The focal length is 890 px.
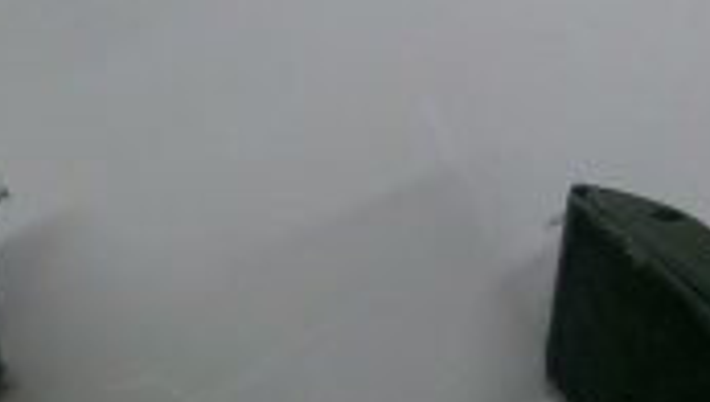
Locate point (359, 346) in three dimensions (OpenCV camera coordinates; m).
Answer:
(0.000, 0.017, 0.107)

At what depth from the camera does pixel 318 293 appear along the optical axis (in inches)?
4.36

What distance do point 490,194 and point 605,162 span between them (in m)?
0.02

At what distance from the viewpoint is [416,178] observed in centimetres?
12.2

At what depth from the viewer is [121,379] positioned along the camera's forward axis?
10.1 cm

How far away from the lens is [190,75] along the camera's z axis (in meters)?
0.13

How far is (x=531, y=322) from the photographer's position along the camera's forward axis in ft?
0.37

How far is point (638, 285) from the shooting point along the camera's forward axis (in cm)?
9.0

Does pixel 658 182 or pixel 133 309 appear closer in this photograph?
pixel 133 309

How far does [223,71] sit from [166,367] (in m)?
0.05

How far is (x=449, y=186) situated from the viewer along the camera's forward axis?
0.12m

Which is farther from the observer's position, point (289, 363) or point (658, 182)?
point (658, 182)

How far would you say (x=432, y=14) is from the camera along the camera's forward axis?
5.44 inches

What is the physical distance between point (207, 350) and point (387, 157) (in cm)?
3.7

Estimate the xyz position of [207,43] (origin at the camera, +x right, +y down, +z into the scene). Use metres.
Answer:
(-0.022, -0.023, 0.130)

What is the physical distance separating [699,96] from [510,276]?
0.04 m

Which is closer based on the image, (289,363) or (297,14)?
(289,363)

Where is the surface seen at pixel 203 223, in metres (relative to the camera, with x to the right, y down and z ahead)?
(-0.020, 0.003, 0.114)

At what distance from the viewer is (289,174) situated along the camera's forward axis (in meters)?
0.12

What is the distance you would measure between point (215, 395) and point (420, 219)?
36 mm

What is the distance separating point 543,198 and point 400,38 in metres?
0.03
